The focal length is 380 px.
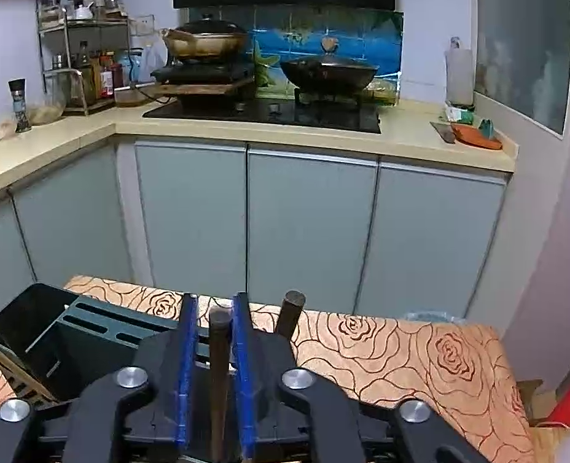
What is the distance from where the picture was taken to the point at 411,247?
3.477ft

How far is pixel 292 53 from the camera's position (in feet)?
4.515

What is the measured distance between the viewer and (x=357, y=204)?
1034mm

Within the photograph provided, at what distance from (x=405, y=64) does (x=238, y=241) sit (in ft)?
3.056

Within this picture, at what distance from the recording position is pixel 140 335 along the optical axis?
9.18 inches

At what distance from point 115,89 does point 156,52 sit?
288 millimetres

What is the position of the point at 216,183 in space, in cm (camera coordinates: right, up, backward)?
(-19.9, 14.1, -108.8)

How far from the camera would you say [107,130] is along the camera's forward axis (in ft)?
3.358

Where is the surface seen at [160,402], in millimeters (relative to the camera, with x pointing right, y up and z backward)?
(-25, -37, -71)

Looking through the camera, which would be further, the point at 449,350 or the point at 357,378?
the point at 449,350

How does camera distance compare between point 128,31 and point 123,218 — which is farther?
point 128,31

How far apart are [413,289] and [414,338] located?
2.286 feet

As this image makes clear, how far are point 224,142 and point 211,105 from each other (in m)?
0.268

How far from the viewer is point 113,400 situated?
65 millimetres

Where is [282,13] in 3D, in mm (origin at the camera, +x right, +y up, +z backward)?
(20, 842, -1303)

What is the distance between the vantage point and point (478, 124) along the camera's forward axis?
1128 millimetres

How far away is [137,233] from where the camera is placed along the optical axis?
4.074 feet

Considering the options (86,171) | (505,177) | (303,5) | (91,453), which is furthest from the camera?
(303,5)

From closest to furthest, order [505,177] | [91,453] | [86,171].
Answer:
[91,453], [505,177], [86,171]

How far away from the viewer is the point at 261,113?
1135 millimetres

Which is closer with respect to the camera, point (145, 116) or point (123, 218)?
point (145, 116)

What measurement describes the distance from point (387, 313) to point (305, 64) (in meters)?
0.806

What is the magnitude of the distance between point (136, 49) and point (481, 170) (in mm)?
1414
